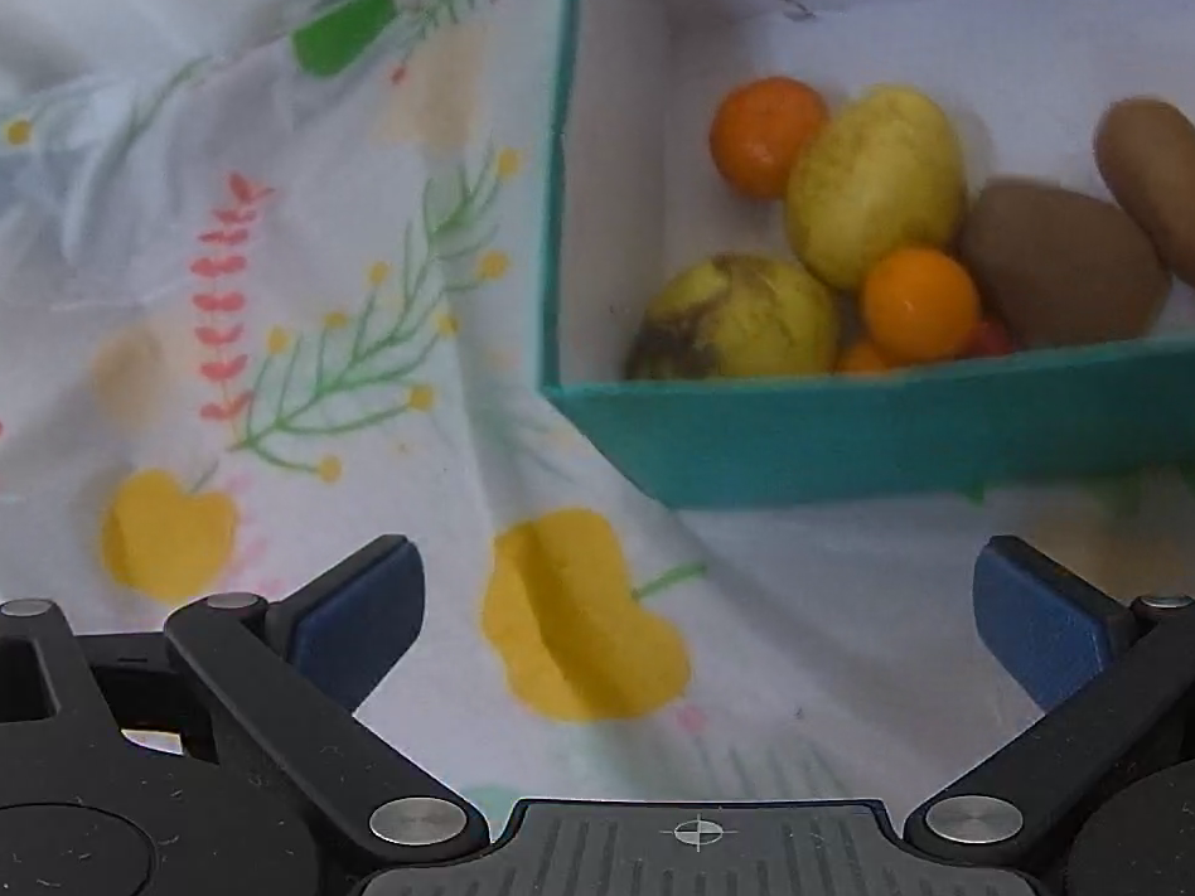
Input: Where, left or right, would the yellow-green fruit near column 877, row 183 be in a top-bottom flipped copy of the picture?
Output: right
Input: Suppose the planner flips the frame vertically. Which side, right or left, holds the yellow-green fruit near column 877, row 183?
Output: right
